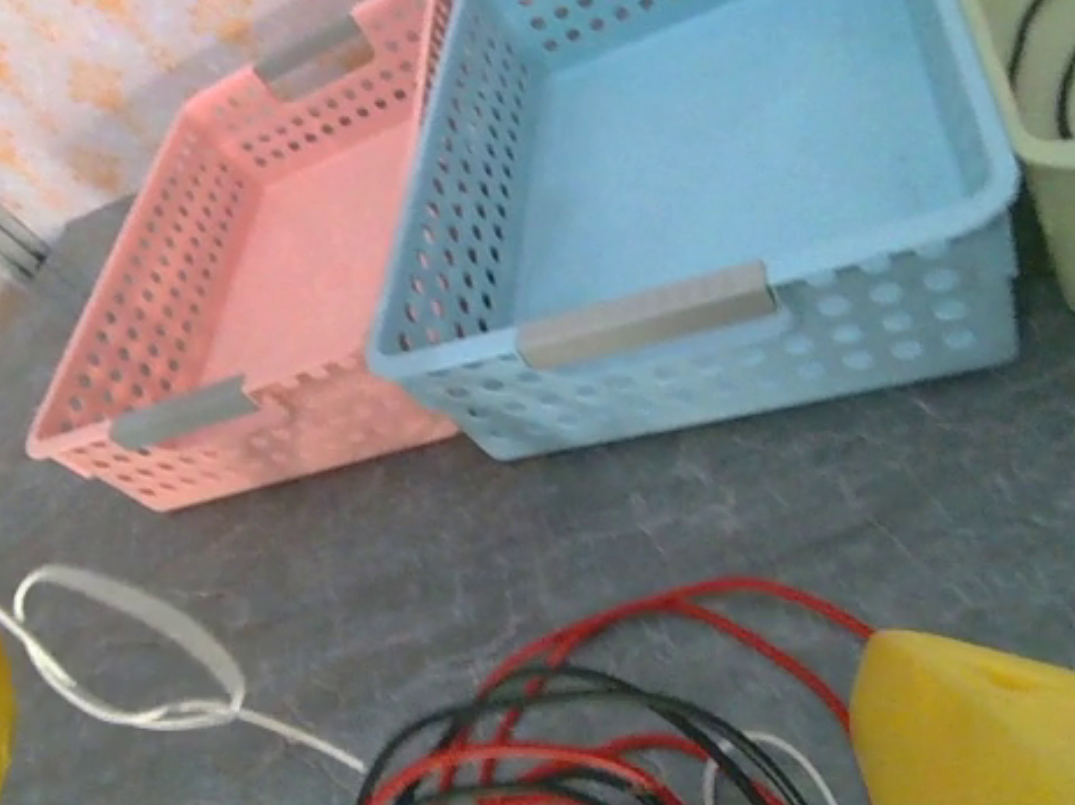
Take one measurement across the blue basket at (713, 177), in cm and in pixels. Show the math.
Actual size ≈ 21.4 cm
Edges: (413, 173), (979, 61)
Size in pixels = √((979 − 413)² + (173 − 61)²) = 577 px
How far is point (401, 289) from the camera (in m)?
0.356
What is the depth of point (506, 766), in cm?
29.9
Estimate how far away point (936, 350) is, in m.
0.281
